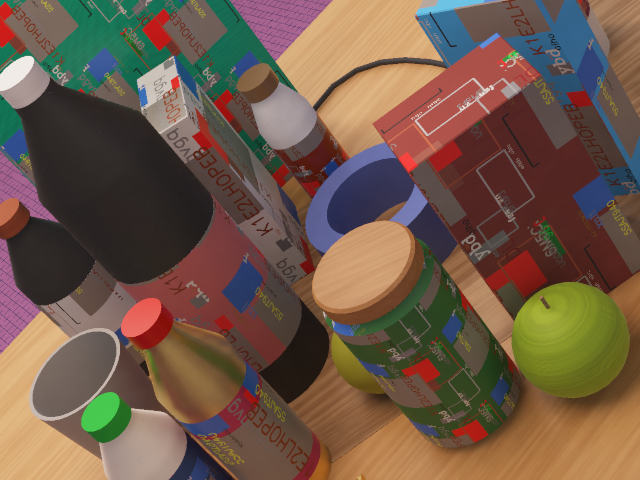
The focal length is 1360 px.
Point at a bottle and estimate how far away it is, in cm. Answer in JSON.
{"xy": [224, 399], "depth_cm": 84.7}
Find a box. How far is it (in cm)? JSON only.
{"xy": [511, 177], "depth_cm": 81.9}
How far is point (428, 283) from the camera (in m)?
0.795
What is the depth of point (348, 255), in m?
0.820
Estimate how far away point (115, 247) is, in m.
0.881
